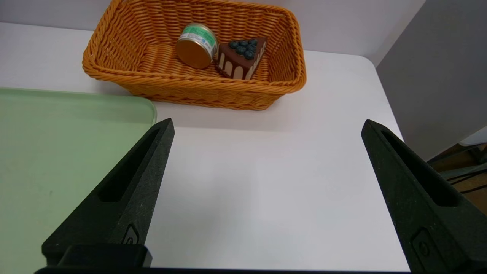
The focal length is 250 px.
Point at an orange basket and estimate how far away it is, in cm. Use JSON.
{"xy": [131, 58], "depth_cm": 39.9}
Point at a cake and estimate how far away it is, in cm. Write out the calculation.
Position in the image: (239, 53)
Opposite edges: (216, 58), (261, 58)
Apparent size = 261 - 216 = 45 px
True size ≈ 7.3 cm
Distance = focal length × true size / apparent size = 250 × 7.3 / 45 = 40.6 cm
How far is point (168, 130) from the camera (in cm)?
11.1
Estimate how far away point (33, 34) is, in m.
0.444
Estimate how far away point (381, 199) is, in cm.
35.1
